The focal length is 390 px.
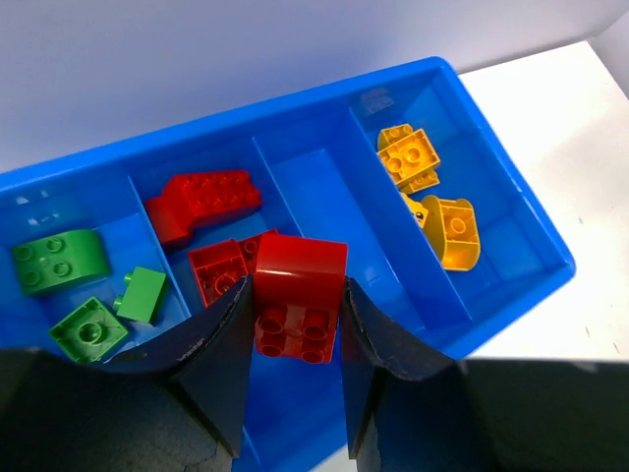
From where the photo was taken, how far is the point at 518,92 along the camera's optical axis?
45.2 centimetres

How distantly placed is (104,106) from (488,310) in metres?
0.283

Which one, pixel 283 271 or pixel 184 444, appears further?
pixel 283 271

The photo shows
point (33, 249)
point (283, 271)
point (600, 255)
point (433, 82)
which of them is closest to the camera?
point (283, 271)

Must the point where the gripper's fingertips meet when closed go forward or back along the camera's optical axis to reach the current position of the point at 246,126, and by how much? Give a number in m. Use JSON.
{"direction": "forward", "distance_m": 0.093}

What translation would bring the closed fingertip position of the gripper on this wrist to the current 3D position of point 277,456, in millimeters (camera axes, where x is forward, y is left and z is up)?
(48, 13, -95)

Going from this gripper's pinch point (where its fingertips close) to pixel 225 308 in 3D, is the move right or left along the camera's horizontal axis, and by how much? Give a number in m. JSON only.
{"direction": "left", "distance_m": 0.018}

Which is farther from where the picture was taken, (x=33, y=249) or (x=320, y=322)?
(x=33, y=249)

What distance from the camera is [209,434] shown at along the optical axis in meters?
0.078

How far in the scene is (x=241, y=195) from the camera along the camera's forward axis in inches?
10.70

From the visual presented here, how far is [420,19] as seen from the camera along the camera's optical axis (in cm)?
30.7

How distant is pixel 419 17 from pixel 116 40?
0.229m

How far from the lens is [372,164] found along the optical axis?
29.3 centimetres

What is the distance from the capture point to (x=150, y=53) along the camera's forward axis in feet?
0.702

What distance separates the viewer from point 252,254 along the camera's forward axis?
0.269 m

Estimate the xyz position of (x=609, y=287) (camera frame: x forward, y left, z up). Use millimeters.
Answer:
(396, -309, -51)

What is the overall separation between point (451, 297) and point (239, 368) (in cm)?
20.3

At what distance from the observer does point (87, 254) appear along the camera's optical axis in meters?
0.246

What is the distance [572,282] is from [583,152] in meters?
0.171

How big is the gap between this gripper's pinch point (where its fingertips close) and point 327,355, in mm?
32

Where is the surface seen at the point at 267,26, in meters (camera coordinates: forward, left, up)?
(0.237, 0.028, 0.132)

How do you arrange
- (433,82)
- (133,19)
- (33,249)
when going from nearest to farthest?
(133,19) < (33,249) < (433,82)

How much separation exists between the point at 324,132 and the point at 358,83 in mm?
50

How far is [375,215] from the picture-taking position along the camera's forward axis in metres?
0.317

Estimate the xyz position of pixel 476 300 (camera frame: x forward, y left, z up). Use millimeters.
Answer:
(316, -135, -51)

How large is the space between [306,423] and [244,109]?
19.5 cm
